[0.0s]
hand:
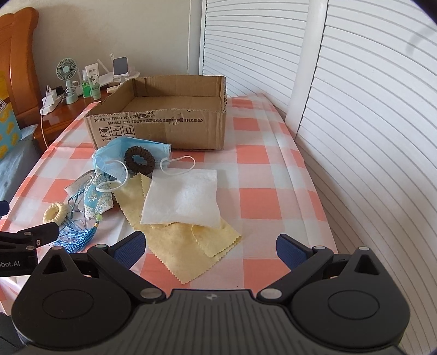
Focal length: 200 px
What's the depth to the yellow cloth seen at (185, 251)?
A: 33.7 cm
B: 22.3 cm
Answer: B: 22.3 cm
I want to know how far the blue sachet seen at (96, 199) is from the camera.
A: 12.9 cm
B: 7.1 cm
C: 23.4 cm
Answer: C: 23.4 cm
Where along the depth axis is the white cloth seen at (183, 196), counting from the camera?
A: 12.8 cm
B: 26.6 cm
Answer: B: 26.6 cm
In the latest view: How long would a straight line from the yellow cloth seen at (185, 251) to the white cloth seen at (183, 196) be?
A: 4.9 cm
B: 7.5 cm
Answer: B: 7.5 cm
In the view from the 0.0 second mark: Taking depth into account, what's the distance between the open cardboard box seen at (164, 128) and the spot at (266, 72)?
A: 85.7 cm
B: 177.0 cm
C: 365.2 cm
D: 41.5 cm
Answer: D: 41.5 cm
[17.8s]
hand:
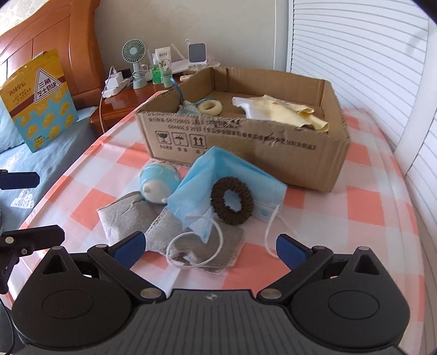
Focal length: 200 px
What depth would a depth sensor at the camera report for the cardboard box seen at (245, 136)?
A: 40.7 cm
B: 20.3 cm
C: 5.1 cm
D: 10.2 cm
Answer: B: 20.3 cm
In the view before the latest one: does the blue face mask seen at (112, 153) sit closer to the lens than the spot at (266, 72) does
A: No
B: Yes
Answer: B: Yes
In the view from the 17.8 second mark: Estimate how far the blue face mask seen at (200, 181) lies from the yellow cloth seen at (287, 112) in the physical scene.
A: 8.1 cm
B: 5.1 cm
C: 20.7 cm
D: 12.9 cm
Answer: C: 20.7 cm
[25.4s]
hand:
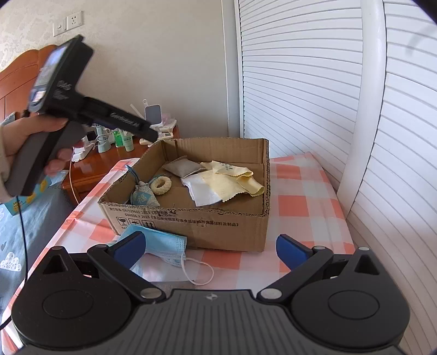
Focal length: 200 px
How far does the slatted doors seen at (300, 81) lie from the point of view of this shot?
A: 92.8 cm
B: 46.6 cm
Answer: B: 46.6 cm
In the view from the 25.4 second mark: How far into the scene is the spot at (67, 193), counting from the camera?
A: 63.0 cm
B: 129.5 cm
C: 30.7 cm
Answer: A: 63.0 cm
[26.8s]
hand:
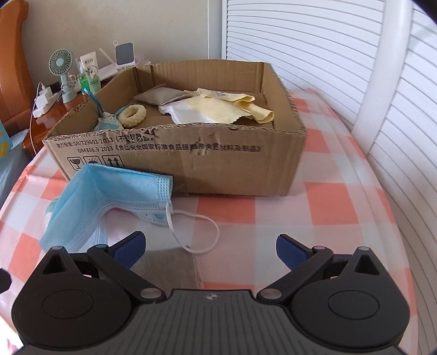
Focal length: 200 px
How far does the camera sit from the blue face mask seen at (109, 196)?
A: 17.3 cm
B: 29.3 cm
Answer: A: 17.3 cm
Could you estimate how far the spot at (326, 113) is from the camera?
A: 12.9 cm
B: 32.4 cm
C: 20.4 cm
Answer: B: 32.4 cm
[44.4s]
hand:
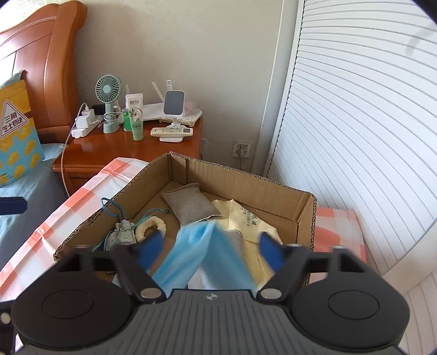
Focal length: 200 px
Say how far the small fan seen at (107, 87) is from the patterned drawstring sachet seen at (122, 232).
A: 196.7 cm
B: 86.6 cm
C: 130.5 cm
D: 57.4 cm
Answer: D: 57.4 cm
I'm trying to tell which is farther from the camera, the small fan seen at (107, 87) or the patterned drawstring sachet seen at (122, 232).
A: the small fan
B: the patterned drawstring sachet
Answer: A: the small fan
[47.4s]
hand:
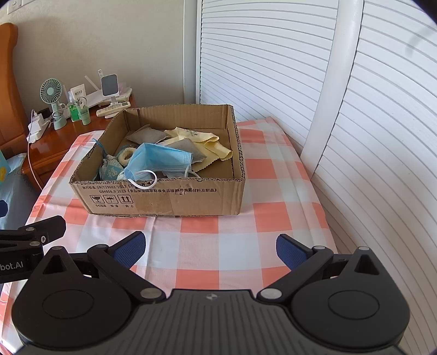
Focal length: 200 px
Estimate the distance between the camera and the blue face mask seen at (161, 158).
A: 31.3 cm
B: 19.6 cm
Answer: A: 31.3 cm
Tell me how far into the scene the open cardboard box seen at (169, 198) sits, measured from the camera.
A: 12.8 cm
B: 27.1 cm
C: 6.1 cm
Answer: B: 27.1 cm
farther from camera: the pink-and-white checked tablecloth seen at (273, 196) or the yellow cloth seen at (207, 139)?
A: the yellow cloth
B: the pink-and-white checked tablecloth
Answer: A: the yellow cloth
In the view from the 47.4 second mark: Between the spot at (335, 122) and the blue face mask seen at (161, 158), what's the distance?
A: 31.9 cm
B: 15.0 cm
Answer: A: 31.9 cm
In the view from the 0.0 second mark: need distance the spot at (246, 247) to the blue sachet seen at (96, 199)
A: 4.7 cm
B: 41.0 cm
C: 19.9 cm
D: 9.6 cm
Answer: C: 19.9 cm
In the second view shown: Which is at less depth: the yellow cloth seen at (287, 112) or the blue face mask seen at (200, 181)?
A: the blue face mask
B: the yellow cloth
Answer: A: the blue face mask
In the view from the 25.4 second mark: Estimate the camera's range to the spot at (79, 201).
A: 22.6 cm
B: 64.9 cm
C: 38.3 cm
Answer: B: 64.9 cm
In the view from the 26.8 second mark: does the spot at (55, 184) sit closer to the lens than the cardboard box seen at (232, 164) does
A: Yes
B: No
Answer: B: No
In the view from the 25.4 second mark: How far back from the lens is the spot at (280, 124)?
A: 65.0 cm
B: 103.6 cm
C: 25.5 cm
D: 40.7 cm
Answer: A: 65.0 cm
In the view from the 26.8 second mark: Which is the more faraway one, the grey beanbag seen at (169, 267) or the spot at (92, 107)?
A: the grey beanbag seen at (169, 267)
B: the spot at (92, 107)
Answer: B: the spot at (92, 107)
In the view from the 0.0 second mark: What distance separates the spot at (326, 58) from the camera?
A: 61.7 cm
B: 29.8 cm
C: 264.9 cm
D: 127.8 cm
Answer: B: 29.8 cm
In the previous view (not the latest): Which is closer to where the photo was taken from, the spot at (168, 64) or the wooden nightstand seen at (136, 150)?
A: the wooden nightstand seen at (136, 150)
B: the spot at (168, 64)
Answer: A: the wooden nightstand seen at (136, 150)
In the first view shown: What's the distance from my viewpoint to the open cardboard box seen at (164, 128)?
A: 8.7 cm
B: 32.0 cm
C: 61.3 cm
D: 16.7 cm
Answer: B: 32.0 cm
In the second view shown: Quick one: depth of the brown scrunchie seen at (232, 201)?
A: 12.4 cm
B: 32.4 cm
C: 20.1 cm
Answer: C: 20.1 cm
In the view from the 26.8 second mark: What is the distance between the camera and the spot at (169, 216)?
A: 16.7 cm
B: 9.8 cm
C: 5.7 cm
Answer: A: 16.7 cm
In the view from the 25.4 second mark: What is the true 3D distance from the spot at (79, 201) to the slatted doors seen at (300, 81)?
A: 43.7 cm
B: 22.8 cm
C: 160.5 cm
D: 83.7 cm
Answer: D: 83.7 cm
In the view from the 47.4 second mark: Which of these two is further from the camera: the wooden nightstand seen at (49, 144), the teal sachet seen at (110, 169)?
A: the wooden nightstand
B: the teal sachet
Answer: A: the wooden nightstand
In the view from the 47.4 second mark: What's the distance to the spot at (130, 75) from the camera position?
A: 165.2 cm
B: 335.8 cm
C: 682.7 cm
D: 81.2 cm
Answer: D: 81.2 cm
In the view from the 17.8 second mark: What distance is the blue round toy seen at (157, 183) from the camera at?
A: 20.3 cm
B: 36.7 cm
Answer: A: 20.3 cm
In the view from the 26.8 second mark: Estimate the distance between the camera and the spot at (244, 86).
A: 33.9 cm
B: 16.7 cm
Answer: A: 33.9 cm
